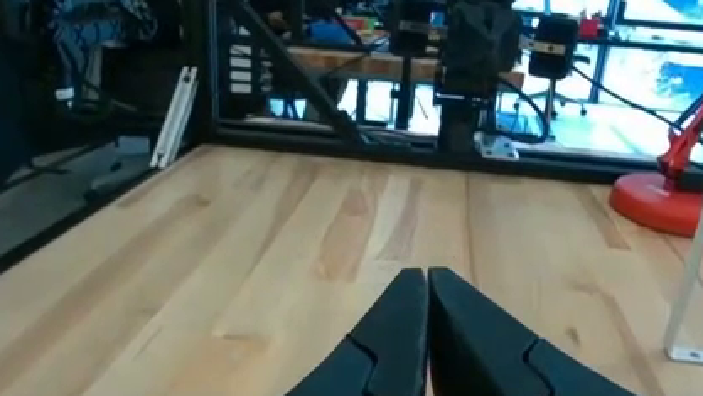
(1) How far off is the surface at (294,133) from whoever took this picture? Answer in inches. Leave out the unit.
Solution: 31.1
(2) Find the depth of the surface at (697,27). Answer in inches. Leave out the unit.
Solution: 144.0
(3) So how far away from us is the surface at (607,358) in this picture? Answer in inches. Leave out the unit.
Solution: 14.8
(4) Range to the surface at (307,149)? Answer in inches. Leave out the unit.
Solution: 30.3
(5) Which one is deeper in the image, the surface at (120,337) or the surface at (631,27)?
Solution: surface at (631,27)
(6) Measure the straight-line distance from the surface at (697,27) to the surface at (120,337). Answer in inches. Leave out the unit.
Solution: 170.7
